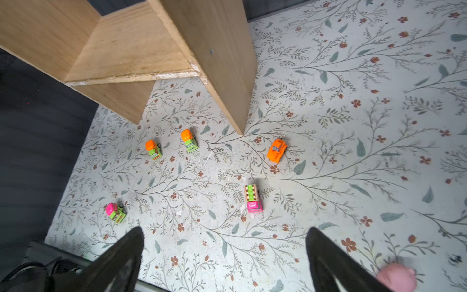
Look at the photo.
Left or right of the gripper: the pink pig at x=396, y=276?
Right
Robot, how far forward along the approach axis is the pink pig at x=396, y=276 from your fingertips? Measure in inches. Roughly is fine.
Roughly 2 inches
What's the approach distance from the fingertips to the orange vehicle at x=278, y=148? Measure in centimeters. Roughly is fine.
Roughly 23 centimeters
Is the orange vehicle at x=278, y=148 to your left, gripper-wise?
No
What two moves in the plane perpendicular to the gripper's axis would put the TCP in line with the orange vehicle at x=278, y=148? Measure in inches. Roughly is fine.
4 inches to the right and 3 inches down
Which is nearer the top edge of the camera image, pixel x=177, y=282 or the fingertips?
The fingertips
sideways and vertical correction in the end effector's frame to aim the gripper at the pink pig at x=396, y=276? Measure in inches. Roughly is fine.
9 inches to the right and 6 inches down
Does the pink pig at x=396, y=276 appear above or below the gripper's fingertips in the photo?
Below
